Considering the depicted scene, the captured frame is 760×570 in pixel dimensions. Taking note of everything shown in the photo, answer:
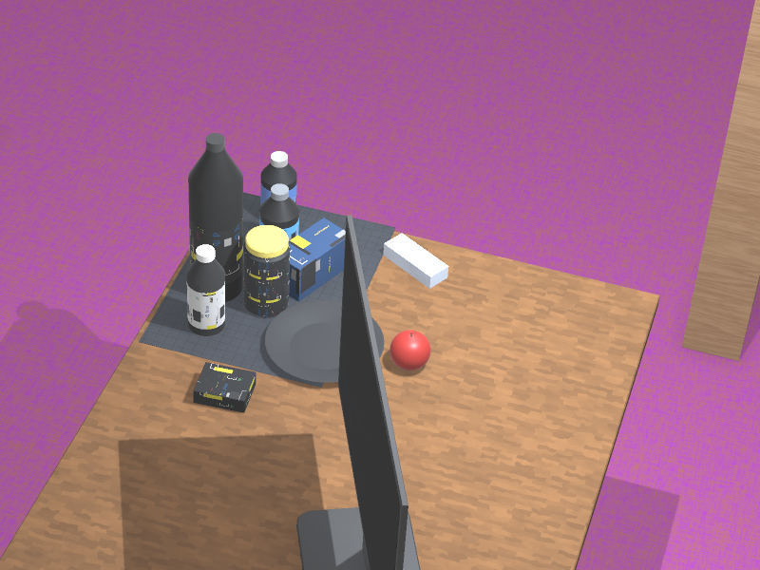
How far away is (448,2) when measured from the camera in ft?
17.784

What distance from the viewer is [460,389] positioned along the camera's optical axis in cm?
308.7

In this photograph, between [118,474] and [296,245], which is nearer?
[118,474]

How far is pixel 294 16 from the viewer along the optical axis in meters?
5.330

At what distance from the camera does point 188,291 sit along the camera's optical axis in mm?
3106

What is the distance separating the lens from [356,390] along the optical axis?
2.693 meters

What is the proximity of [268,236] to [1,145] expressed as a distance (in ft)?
6.232

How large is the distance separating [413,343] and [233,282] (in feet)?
1.099

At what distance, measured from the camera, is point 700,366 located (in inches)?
171.83

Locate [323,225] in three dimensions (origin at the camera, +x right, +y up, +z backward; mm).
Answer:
(-96, 101, -3262)

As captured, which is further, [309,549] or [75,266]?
[75,266]

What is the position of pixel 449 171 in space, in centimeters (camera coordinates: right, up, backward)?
(17.6, 28.6, -484.9)

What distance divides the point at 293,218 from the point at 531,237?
153.8 centimetres

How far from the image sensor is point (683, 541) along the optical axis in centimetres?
397.0

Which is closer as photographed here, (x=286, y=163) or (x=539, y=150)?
(x=286, y=163)

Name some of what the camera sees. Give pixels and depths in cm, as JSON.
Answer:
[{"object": "jar", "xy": [266, 271], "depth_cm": 311.7}, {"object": "box", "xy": [224, 387], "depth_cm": 302.7}]

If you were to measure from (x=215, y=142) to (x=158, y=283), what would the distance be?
1492 millimetres

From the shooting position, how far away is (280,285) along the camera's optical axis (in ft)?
10.334
